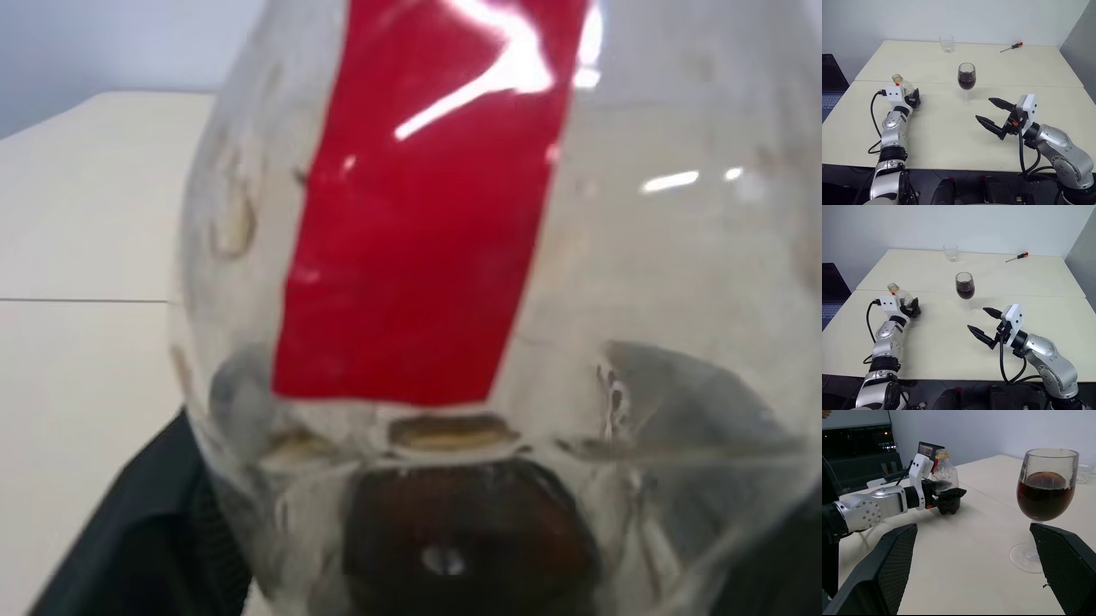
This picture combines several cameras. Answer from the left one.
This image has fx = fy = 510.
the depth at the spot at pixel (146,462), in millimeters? 67 mm
